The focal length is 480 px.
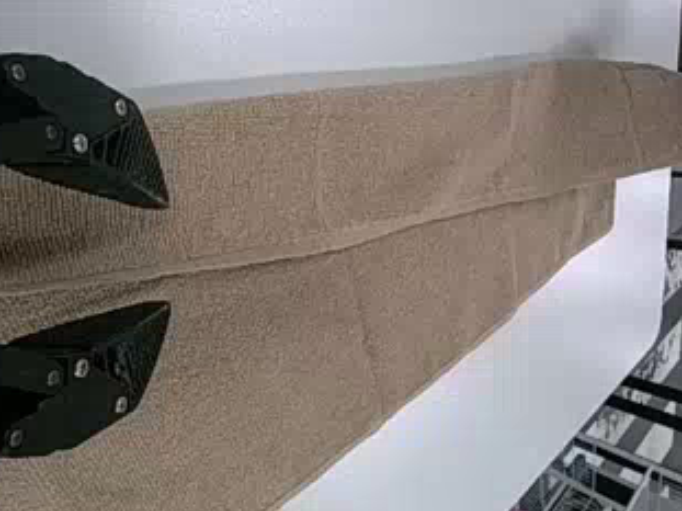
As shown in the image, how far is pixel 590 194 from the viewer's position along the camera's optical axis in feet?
1.74

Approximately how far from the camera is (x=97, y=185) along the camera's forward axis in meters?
0.16

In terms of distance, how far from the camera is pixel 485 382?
444mm

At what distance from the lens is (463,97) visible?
349 millimetres

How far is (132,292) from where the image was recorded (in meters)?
0.22

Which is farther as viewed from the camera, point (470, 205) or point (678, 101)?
point (678, 101)

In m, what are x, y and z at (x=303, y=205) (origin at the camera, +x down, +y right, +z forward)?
(-0.029, -0.022, 0.278)

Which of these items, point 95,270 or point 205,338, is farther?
point 205,338

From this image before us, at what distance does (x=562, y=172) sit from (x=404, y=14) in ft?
0.74

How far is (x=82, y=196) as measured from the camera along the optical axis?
20.1 centimetres

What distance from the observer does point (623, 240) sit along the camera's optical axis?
624 mm

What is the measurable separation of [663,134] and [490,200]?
0.896 ft

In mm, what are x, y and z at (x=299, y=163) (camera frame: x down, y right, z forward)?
(-53, -24, 271)

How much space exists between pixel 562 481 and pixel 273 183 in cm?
209.6

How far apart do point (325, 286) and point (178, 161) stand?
11.9cm

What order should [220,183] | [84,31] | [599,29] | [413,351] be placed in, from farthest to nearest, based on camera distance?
[599,29], [413,351], [220,183], [84,31]

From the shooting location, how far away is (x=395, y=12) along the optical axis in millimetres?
306

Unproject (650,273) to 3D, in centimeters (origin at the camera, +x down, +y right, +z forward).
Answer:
(2.6, 46.5, 71.8)

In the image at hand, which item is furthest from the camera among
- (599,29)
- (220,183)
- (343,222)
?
(599,29)

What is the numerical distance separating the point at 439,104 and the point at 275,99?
0.439 feet

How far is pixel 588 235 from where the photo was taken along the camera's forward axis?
54.3cm

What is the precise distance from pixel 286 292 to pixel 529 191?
255mm

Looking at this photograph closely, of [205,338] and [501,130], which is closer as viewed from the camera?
[205,338]
